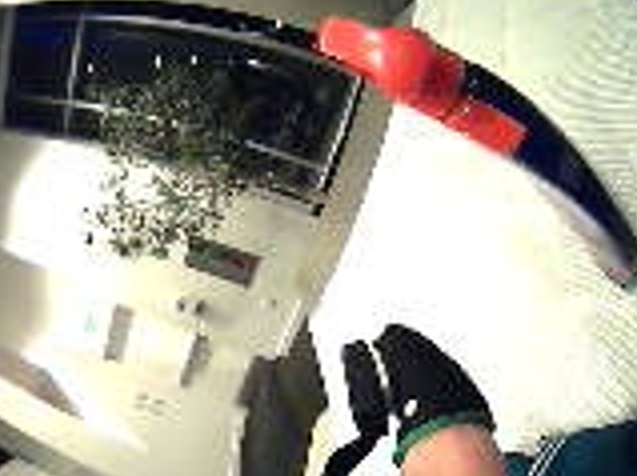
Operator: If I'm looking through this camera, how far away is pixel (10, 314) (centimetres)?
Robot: Maybe 256.6 cm.
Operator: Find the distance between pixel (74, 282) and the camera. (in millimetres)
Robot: Approximately 2719 mm.
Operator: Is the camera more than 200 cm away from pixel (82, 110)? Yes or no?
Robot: yes
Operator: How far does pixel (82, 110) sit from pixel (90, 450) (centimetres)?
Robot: roughly 367.6 cm
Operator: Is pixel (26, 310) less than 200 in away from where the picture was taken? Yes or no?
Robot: yes
